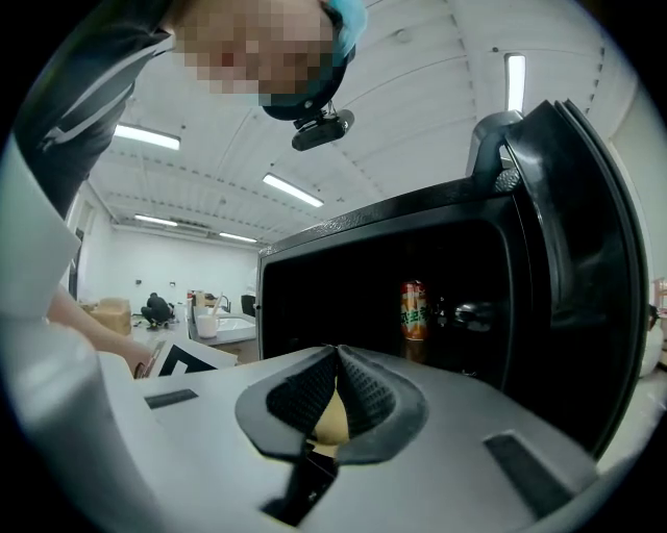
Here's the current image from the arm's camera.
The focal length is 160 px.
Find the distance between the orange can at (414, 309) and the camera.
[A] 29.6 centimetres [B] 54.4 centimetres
A
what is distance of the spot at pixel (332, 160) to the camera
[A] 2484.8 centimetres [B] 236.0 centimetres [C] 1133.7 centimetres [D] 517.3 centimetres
B
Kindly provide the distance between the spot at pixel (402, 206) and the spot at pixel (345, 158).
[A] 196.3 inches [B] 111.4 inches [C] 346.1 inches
B
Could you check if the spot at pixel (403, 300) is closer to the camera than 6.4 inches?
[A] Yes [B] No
B
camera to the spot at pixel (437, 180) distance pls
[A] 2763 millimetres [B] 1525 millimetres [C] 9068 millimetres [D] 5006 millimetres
A
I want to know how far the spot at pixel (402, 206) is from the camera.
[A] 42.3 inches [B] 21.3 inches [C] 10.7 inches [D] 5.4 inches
D
